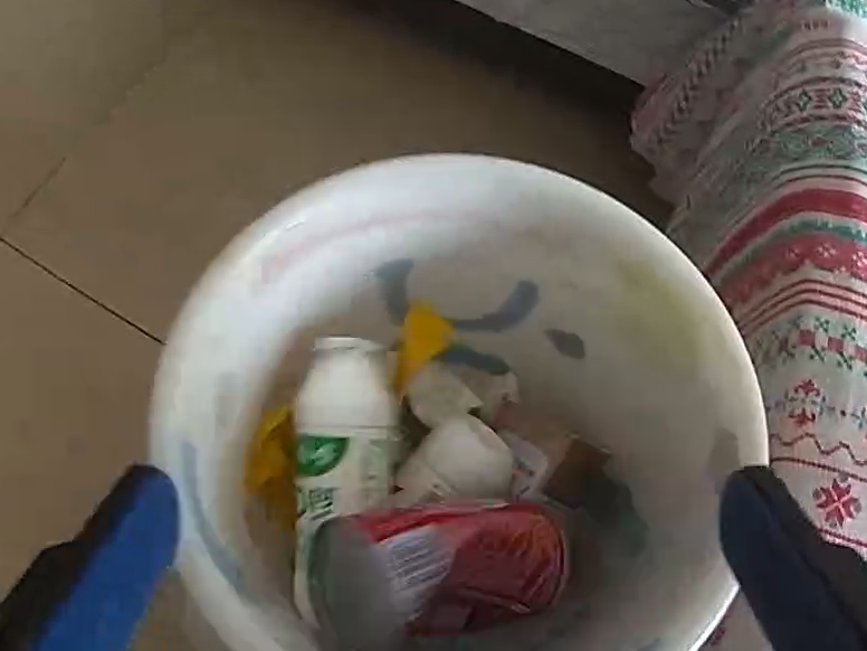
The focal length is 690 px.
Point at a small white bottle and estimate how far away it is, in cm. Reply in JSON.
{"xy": [342, 402], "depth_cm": 25.4}
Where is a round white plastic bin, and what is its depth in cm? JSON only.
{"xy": [553, 281], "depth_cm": 26.7}
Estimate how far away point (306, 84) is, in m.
0.63
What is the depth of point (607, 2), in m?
0.50
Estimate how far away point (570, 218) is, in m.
0.23
